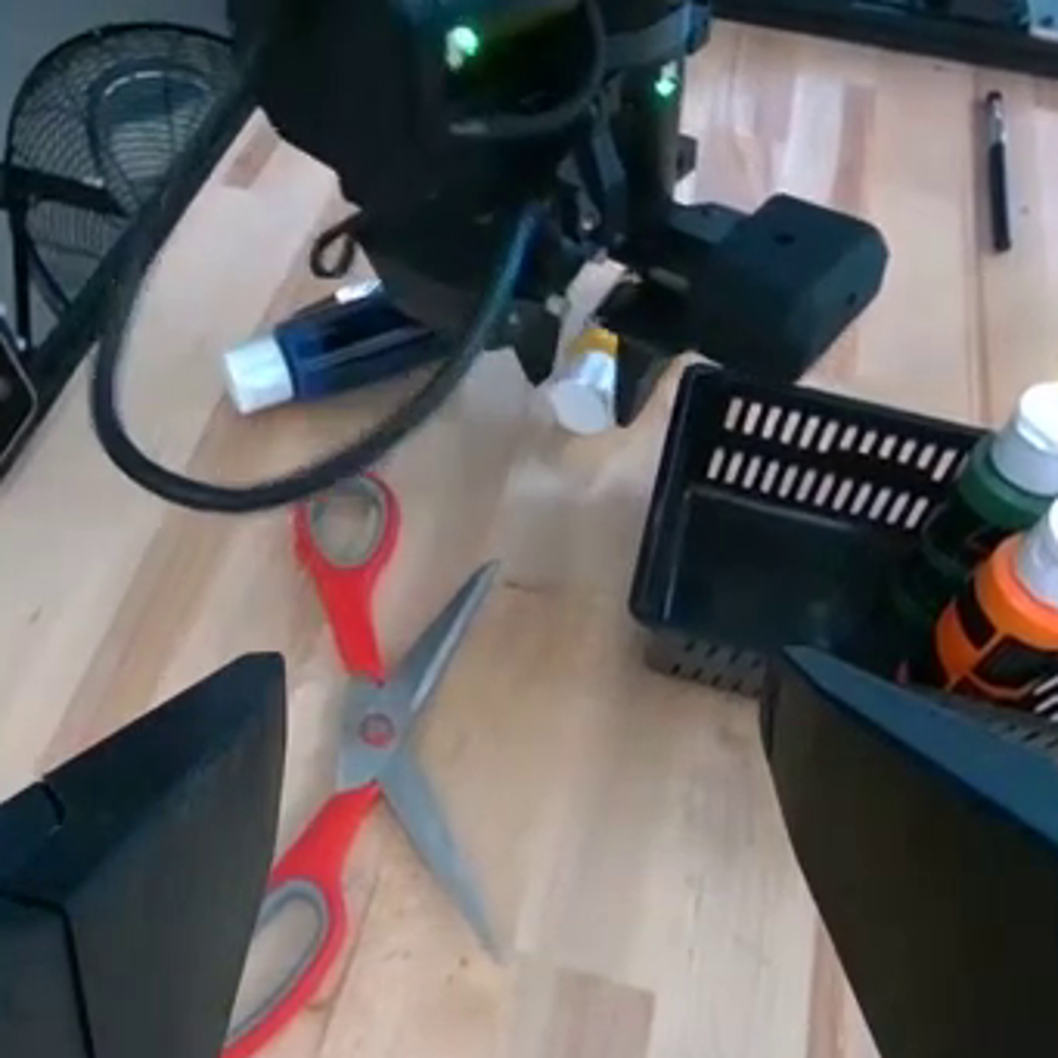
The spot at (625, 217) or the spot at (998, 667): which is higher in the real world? the spot at (625, 217)
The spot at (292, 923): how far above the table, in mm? 0 millimeters
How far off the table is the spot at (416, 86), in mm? 189 millimeters
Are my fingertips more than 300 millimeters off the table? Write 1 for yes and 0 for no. 0
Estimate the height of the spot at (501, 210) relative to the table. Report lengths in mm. 140 millimeters
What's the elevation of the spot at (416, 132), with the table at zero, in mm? 178 millimeters
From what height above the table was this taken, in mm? 312 millimeters
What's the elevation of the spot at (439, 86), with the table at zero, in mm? 188 millimeters
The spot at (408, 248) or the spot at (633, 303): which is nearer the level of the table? the spot at (633, 303)
